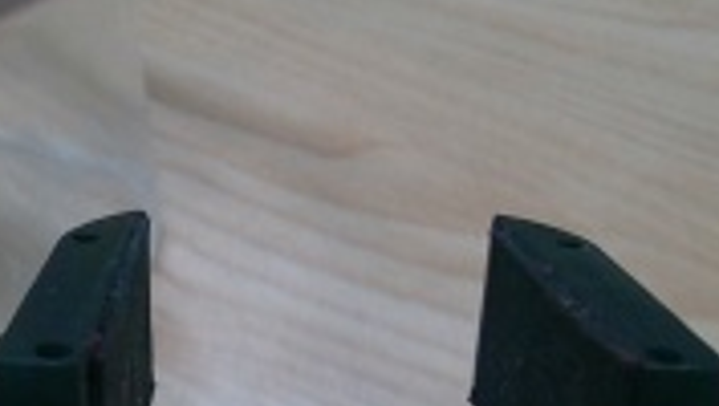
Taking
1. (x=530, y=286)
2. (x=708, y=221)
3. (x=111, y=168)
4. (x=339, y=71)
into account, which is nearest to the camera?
(x=530, y=286)

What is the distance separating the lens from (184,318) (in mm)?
180

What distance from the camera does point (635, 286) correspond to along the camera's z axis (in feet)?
0.304

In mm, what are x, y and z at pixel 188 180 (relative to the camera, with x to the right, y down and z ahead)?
(-42, -5, 211)

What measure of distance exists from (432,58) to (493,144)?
38mm

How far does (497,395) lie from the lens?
0.111 m

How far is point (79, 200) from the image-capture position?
0.517 ft

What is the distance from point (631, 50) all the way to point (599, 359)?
0.632 feet

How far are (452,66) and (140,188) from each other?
0.349 feet

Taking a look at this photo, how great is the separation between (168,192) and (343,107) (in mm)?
54

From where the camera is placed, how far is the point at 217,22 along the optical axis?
0.262m

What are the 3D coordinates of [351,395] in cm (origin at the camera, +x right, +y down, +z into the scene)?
(-0.2, 3.7, 16.9)

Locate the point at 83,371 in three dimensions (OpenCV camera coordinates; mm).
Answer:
(-23, 14, 70)

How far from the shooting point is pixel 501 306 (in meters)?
0.108

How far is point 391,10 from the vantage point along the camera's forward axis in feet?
0.885

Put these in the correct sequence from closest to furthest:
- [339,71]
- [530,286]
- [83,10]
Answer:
1. [530,286]
2. [83,10]
3. [339,71]

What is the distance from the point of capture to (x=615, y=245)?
0.668 feet

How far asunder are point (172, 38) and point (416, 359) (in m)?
0.129

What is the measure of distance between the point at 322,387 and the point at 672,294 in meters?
0.078

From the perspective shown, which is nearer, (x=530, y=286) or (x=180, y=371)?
(x=530, y=286)

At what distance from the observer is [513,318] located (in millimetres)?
102

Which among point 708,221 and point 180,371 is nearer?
point 180,371

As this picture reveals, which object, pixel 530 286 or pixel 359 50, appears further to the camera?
pixel 359 50
